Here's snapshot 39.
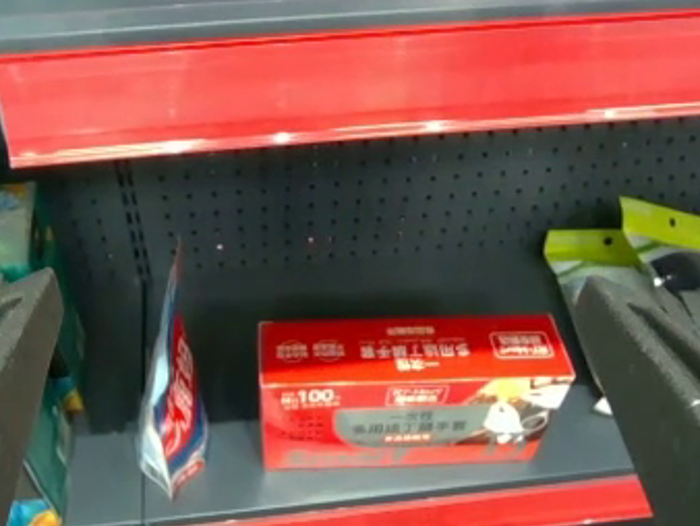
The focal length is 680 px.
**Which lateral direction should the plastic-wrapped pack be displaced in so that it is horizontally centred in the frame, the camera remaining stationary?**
left

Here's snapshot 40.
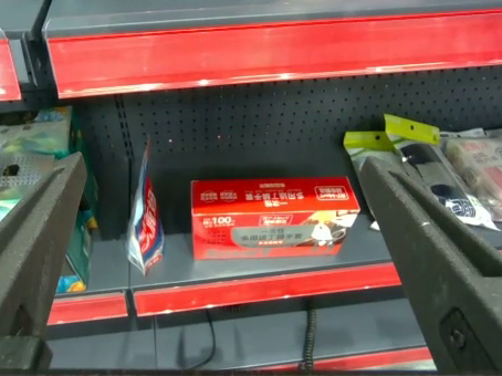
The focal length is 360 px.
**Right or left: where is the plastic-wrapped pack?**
right

